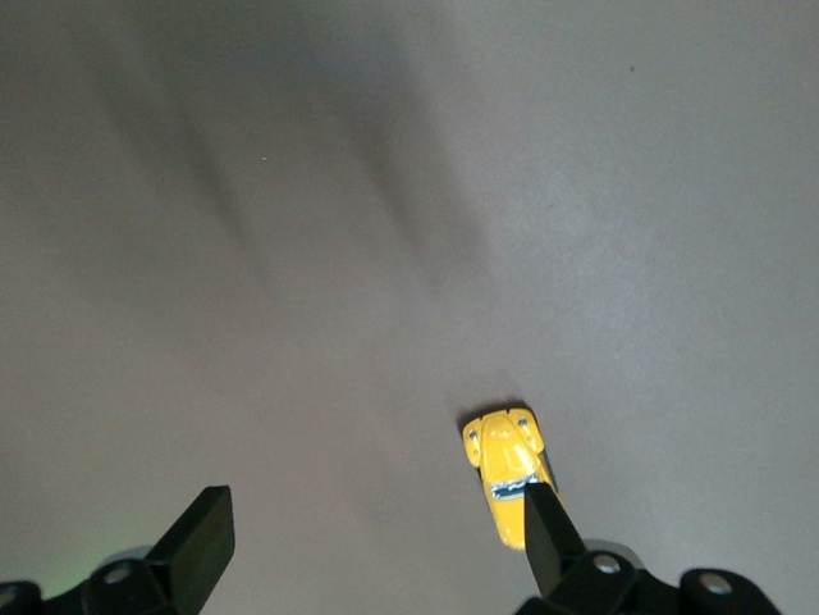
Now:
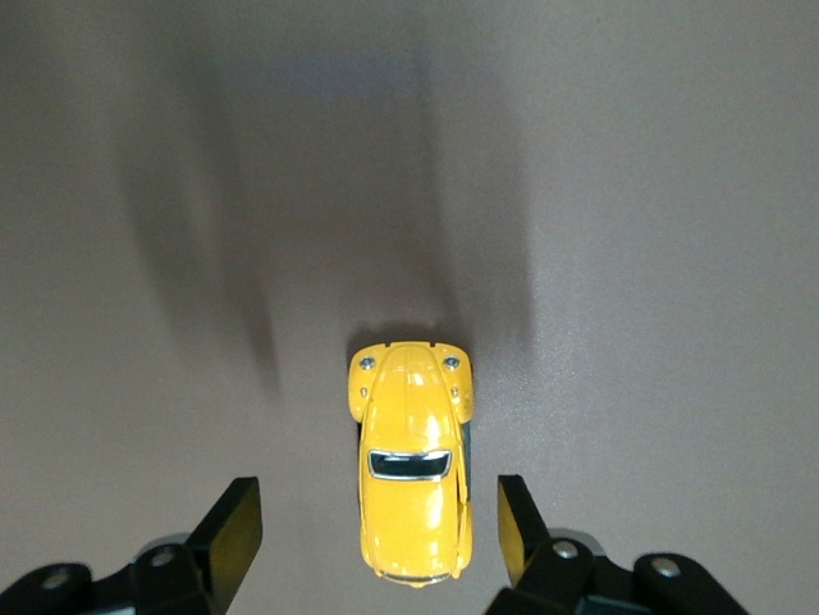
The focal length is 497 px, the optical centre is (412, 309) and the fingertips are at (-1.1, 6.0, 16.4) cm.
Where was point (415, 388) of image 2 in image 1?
[505, 441]
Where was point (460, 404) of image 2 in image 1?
[534, 444]
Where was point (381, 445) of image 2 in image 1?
[496, 479]
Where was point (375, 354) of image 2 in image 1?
[476, 427]
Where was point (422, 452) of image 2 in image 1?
[522, 478]
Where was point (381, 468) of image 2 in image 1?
[500, 493]
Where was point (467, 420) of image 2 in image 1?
[542, 453]
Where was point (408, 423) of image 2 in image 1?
[507, 463]
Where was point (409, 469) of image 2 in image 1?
[515, 491]
